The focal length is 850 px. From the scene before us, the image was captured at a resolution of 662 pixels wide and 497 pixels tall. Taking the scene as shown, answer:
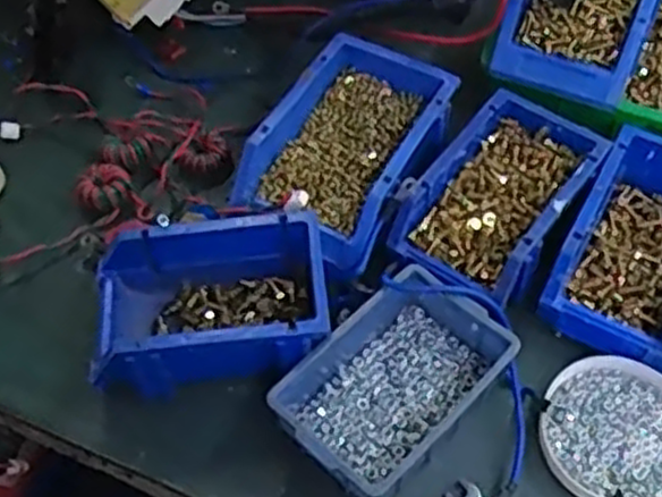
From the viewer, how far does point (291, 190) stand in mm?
656

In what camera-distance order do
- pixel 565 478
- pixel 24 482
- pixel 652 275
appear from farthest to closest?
1. pixel 24 482
2. pixel 652 275
3. pixel 565 478

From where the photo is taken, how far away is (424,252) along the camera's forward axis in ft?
2.094

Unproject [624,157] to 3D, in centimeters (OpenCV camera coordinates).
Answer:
(23.1, -7.2, 65.9)

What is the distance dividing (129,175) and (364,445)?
0.305 m

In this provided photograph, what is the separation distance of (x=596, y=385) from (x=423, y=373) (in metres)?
0.122

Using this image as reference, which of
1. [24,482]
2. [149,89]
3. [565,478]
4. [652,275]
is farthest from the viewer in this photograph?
[24,482]

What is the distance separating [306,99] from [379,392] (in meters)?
0.244

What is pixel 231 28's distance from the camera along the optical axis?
0.851m

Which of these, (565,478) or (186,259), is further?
(186,259)

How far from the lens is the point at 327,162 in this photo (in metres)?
0.677

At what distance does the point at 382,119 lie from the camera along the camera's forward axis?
70.3cm

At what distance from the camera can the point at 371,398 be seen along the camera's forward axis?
59.6cm

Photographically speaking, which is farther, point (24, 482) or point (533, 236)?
point (24, 482)

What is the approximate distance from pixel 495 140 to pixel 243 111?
253mm

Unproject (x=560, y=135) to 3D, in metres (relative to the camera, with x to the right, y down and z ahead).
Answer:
(0.182, -0.089, 0.664)

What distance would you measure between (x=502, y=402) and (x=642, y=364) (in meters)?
0.103

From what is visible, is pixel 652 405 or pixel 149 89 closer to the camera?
pixel 652 405

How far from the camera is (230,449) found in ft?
1.955

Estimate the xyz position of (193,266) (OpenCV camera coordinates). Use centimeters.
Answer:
(-10.0, 1.3, 63.3)

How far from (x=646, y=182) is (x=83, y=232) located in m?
0.448

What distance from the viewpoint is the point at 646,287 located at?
0.623 m

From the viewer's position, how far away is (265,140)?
662mm
